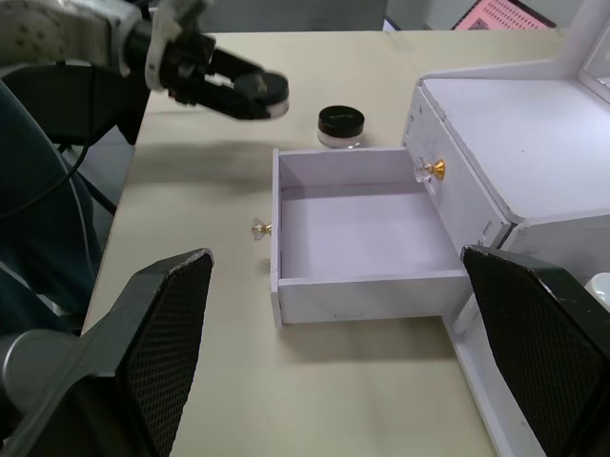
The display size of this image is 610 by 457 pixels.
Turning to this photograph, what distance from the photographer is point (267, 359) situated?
0.828 feet

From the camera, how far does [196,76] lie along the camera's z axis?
322 millimetres

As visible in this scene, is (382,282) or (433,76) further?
(433,76)

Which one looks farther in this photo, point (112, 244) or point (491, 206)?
point (112, 244)

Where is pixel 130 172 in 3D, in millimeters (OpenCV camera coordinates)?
(-182, -54, 381)

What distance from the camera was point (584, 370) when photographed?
0.198 ft

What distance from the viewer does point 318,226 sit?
32.2 cm

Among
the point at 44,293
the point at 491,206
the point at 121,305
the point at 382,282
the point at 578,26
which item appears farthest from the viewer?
the point at 44,293

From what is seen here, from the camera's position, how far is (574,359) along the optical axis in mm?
62

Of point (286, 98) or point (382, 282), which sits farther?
point (286, 98)

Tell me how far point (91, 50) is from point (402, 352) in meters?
0.358

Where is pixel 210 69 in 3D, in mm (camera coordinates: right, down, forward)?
(-96, -153, 364)

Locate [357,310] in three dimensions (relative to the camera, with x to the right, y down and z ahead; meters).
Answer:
(0.035, 0.060, 0.265)

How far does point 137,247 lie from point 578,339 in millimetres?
317

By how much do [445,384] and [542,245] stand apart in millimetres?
112

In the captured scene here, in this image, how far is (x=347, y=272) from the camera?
28.7cm

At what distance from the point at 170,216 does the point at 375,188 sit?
7.49 inches

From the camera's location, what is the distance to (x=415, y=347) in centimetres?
26.2

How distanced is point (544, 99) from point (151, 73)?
1.028 ft

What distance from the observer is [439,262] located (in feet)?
0.959

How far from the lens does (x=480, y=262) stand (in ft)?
0.315

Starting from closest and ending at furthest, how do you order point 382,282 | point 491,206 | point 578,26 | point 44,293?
point 491,206 < point 382,282 < point 578,26 < point 44,293

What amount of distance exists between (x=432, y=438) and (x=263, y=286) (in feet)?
0.501
